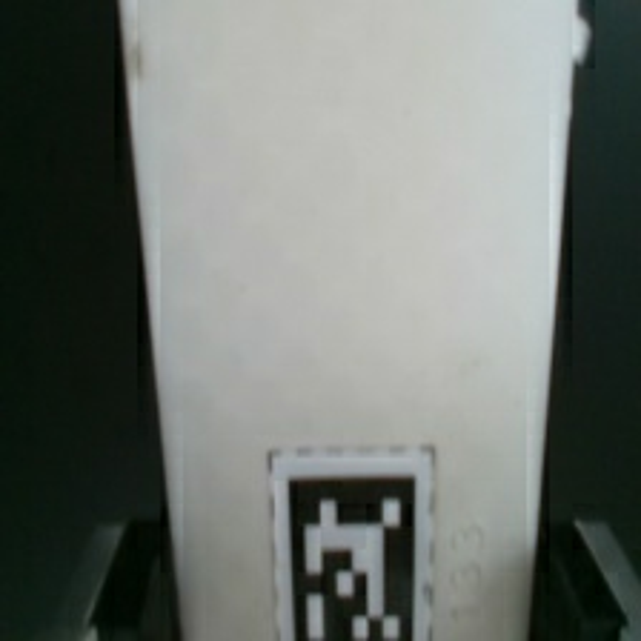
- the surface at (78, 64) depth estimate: 215mm.
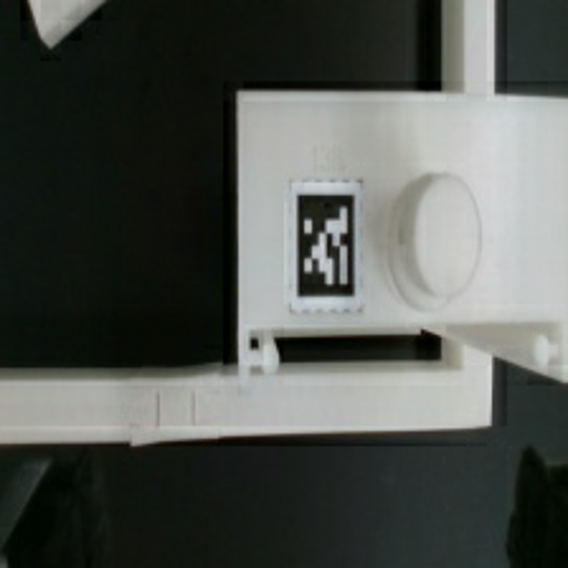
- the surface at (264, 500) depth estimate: 269mm.
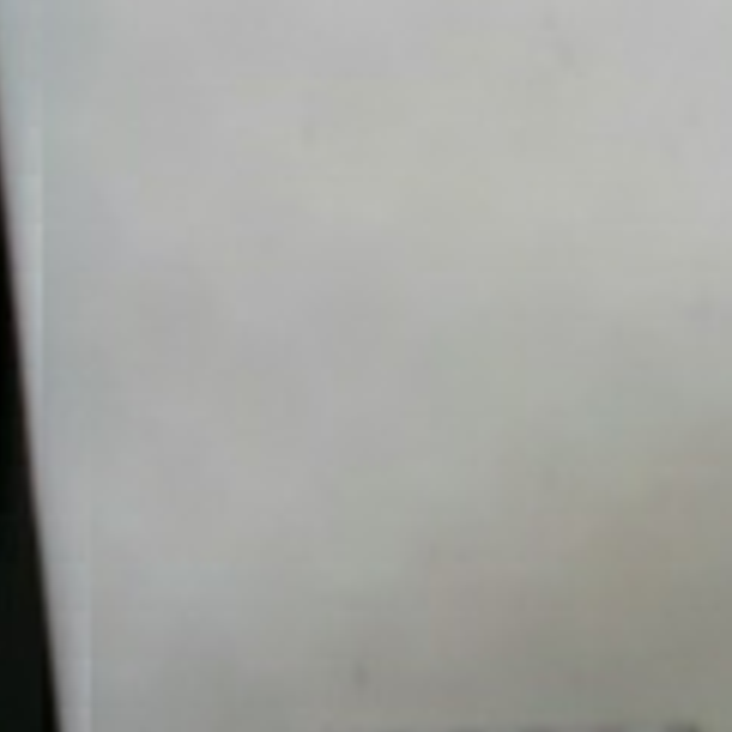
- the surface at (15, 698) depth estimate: 260mm.
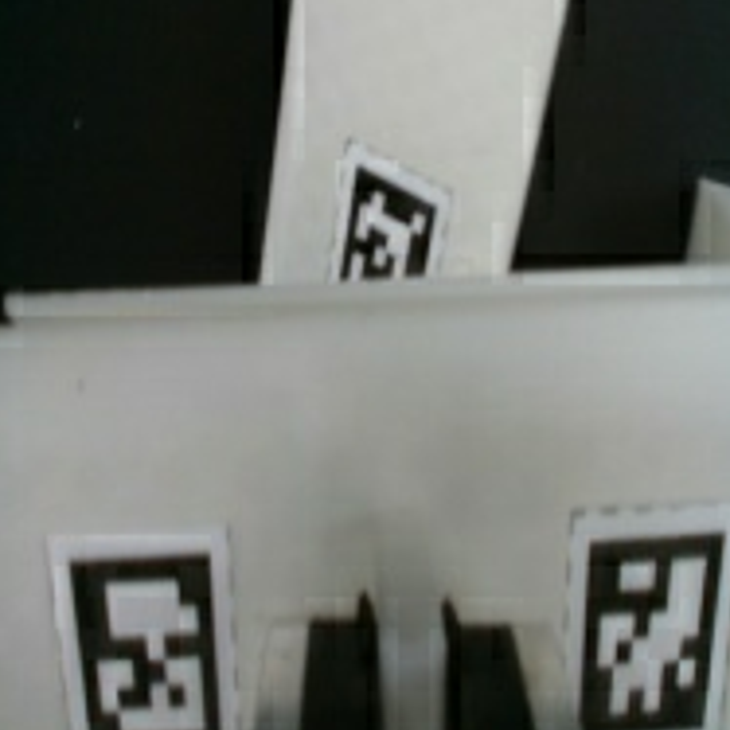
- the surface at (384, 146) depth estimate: 145mm.
